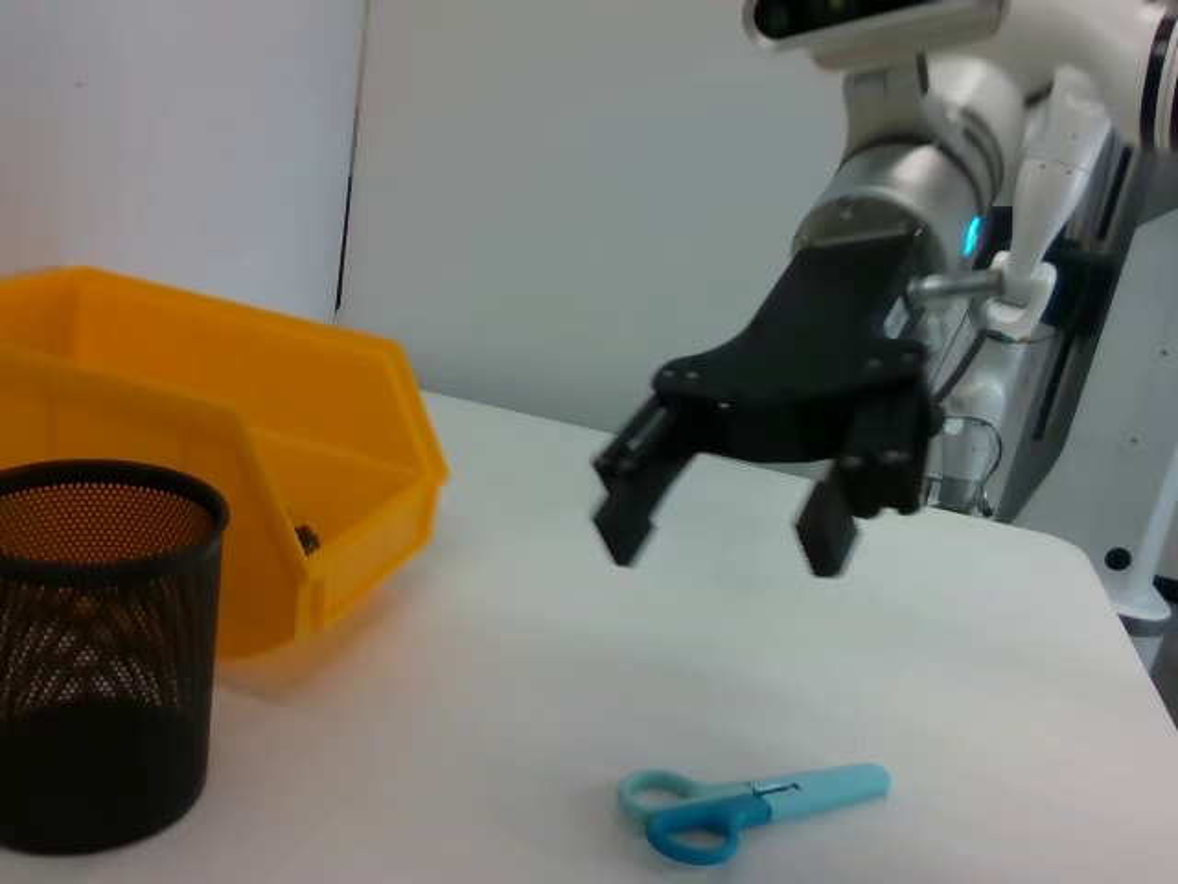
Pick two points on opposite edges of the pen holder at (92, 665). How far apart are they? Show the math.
Physical size ≈ 12.8 cm
Edge pixels: (115, 461), (115, 848)
Size in pixels = 848 - 461 = 387 px
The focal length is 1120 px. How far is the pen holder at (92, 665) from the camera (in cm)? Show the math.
Distance from the camera = focal length · physical size / size in pixels = 1120 · 12.8 / 387 = 37.0 cm
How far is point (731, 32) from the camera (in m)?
0.789
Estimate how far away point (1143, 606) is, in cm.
193.3
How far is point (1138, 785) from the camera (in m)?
0.507
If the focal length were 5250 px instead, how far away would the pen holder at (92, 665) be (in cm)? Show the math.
Distance from the camera = focal length · physical size / size in pixels = 5250 · 12.8 / 387 = 173.6 cm
